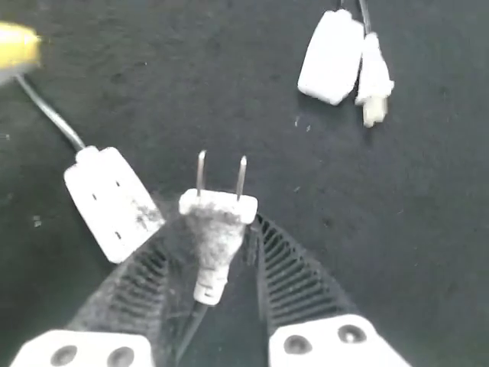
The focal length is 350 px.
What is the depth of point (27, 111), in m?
0.18
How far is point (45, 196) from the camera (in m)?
0.18
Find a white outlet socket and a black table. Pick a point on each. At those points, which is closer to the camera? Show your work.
White outlet socket: pixel (111, 201), depth ≈ 16.3 cm
Black table: pixel (427, 192), depth ≈ 22.0 cm
Compare the depths: 16.3 < 22.0
Closer: white outlet socket
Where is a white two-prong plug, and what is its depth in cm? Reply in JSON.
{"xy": [216, 218], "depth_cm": 11.1}
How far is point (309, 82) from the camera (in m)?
0.21
